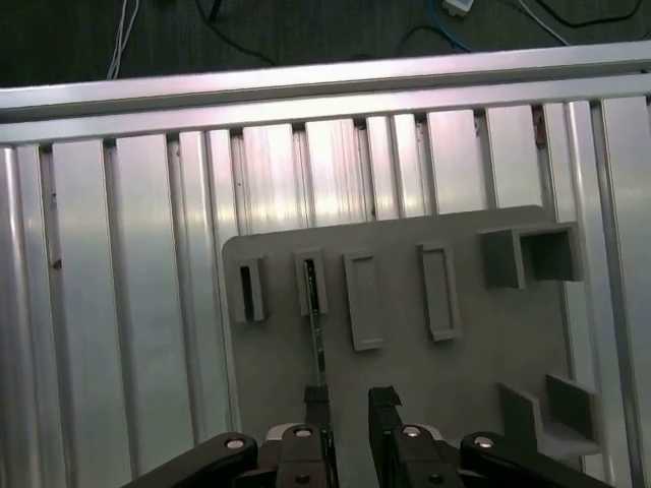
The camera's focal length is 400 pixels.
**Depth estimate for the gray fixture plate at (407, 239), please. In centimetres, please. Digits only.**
24.9

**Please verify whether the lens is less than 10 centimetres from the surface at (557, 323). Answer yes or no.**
No.

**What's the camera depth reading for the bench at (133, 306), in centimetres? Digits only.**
24.9

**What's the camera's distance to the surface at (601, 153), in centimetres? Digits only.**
26.9

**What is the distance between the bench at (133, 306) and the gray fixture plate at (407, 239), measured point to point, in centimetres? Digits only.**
17.5

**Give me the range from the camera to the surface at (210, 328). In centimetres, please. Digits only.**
25.1

